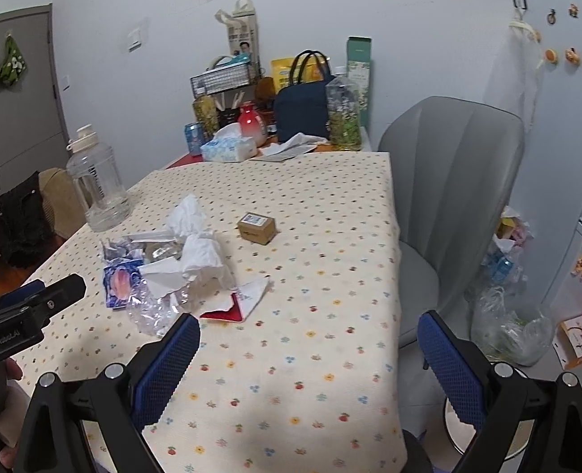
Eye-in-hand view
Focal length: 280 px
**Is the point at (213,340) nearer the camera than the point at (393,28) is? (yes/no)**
yes

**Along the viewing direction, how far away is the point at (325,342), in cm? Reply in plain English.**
The point at (325,342) appears at a camera distance of 23.8 centimetres.

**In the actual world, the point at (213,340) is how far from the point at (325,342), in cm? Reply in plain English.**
The point at (213,340) and the point at (325,342) are 11.0 centimetres apart.

